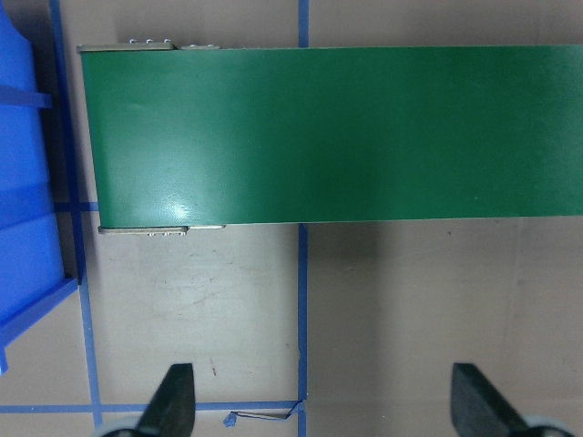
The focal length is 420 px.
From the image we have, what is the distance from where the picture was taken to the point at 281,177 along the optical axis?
376mm

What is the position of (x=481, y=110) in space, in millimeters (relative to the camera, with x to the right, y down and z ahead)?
(164, -96, 370)

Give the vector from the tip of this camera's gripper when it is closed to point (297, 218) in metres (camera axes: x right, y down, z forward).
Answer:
(-0.009, -0.059, 0.221)

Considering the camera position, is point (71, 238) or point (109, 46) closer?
point (109, 46)

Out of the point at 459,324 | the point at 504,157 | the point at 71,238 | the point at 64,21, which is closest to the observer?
the point at 504,157

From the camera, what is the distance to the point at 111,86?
14.02 inches

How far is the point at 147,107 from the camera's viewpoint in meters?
0.361

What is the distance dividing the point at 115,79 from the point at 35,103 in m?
0.095

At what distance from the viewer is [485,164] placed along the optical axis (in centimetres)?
37.9

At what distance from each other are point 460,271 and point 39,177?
45.0cm

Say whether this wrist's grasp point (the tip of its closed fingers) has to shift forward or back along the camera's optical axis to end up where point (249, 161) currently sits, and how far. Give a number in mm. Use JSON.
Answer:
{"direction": "forward", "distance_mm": 212}

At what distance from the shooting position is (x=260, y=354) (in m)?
0.484

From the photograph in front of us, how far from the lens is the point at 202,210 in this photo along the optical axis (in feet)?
1.243

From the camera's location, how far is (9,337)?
0.340 m

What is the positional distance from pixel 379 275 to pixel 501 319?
0.504ft

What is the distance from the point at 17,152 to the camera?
1.236 feet

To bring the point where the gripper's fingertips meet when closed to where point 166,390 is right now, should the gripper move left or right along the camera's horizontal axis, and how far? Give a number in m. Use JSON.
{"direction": "left", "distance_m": 0.050}

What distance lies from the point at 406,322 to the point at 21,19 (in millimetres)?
506

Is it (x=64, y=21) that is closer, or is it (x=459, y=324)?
(x=64, y=21)

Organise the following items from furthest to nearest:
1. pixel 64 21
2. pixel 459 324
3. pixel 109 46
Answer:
pixel 459 324 → pixel 64 21 → pixel 109 46

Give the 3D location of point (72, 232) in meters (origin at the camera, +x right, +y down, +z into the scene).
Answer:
(-0.235, 0.013, 0.449)

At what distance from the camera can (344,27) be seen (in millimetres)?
416

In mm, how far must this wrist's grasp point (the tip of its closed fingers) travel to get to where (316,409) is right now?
379

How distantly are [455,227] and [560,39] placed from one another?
0.706ft

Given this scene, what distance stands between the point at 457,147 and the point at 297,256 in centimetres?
19.6

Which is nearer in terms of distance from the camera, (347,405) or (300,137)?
(300,137)

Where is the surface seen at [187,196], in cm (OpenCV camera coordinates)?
(-9.5, -2.1, 37.6)
